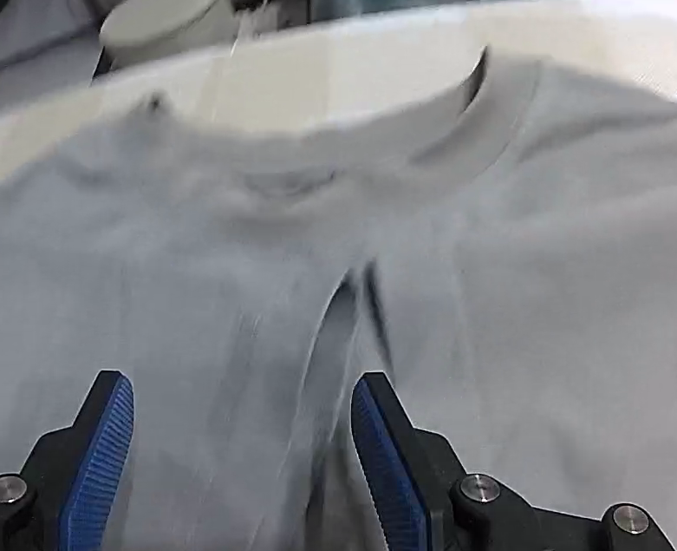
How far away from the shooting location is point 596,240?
7.30 inches

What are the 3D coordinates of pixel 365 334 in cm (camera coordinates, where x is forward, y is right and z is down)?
(18.0, 0.9, 2.0)

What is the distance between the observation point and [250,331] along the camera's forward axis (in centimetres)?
18.5

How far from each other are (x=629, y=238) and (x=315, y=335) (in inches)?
5.04

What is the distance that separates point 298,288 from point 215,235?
1.84 inches

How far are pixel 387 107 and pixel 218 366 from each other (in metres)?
0.148

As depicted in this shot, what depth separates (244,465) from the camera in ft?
0.516

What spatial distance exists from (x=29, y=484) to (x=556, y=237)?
18.4 centimetres

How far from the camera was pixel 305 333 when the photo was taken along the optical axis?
0.597 feet

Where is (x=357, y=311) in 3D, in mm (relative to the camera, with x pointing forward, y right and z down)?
(186, 7, 12)

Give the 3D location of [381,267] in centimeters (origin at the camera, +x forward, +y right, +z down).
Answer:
(19.5, 1.6, -0.3)

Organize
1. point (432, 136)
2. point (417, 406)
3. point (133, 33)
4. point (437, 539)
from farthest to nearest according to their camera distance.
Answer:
point (133, 33) → point (432, 136) → point (417, 406) → point (437, 539)

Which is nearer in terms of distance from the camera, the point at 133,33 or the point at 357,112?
the point at 357,112

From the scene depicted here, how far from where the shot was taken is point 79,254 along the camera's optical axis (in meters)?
0.215

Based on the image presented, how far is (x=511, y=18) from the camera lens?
0.905ft

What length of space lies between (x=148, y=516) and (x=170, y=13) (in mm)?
1145

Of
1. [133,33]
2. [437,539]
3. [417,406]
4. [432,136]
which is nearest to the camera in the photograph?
[437,539]

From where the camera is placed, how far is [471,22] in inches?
10.94

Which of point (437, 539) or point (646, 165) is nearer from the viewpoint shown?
point (437, 539)

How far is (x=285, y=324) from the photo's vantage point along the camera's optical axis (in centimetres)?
18.5

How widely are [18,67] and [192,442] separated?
202.3 cm

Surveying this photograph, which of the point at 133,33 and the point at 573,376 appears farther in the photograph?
the point at 133,33

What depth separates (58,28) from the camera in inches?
58.88
